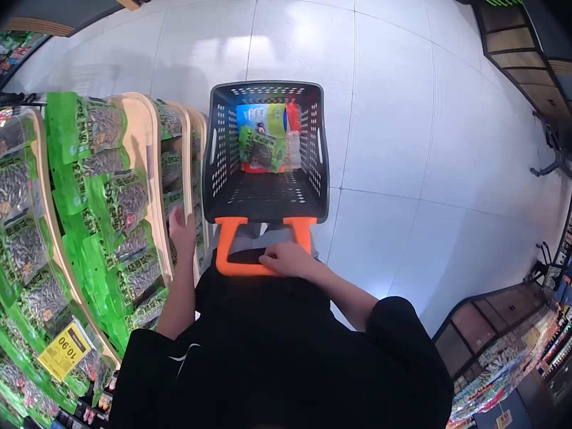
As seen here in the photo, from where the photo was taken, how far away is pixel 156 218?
0.61 metres

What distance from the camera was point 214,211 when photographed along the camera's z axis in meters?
0.69

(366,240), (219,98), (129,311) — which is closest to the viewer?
(129,311)

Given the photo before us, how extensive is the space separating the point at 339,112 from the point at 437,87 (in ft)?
2.84

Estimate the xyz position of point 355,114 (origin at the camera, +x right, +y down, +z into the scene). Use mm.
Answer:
(413, -587, 1159)

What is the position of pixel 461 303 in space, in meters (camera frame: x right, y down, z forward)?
(2.248, 1.093, 1.970)

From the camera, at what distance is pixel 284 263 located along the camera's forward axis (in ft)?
1.47

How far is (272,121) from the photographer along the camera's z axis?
930 mm

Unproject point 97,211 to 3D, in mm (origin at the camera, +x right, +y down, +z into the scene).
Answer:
(-418, -12, 357)

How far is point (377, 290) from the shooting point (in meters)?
1.67

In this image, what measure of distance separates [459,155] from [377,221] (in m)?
0.92

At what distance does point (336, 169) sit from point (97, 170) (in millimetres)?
1162

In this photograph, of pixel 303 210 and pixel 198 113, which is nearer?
pixel 303 210

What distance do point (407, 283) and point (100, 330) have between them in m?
2.12

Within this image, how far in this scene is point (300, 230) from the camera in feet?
2.04

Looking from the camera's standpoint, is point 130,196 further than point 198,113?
No

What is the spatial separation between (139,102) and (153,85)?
0.83 m

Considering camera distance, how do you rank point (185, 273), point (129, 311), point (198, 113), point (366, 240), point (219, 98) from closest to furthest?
point (185, 273)
point (129, 311)
point (219, 98)
point (198, 113)
point (366, 240)

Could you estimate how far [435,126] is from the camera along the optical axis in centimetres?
120.4

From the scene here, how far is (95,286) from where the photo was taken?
1.375 feet

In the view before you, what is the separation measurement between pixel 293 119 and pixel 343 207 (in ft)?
2.12

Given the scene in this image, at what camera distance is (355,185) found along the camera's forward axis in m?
1.31

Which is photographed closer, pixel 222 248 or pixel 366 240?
pixel 222 248
